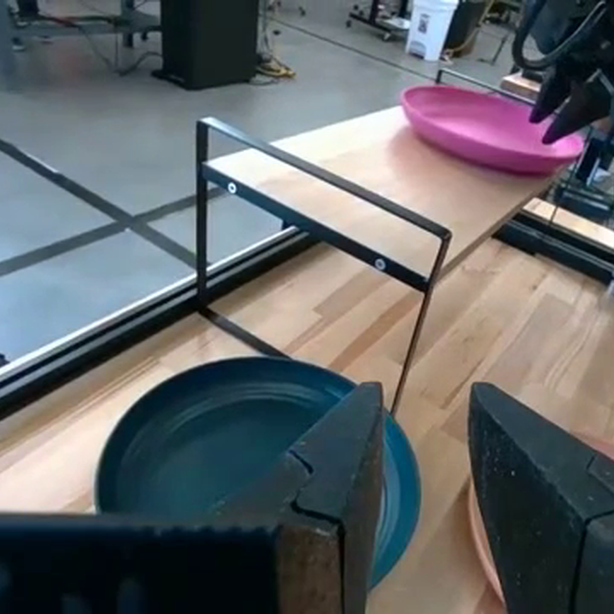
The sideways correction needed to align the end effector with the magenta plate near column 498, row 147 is 9.5cm right.
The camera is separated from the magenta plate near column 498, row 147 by 50.8cm.
